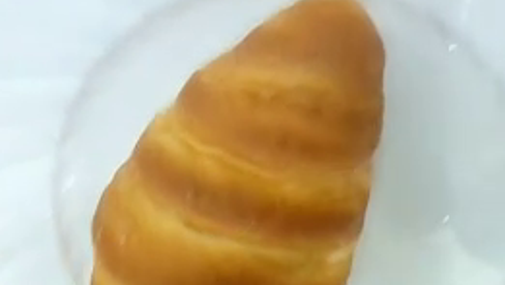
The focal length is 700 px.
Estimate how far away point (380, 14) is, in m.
0.170
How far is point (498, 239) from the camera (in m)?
0.188
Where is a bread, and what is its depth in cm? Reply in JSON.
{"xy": [238, 214], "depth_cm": 16.2}
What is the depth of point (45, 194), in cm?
20.9
